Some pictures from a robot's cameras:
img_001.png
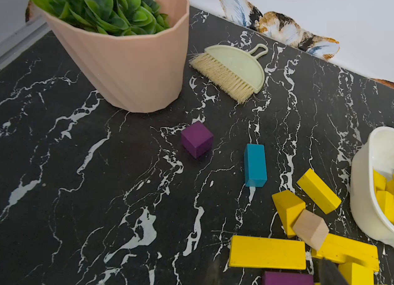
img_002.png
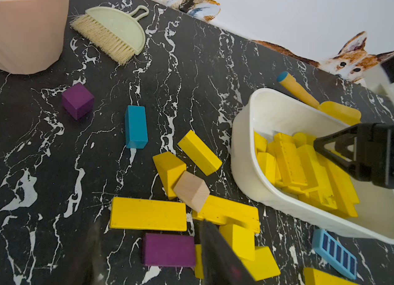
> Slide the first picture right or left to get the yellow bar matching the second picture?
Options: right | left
left
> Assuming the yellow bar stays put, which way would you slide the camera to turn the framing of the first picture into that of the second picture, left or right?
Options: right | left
right
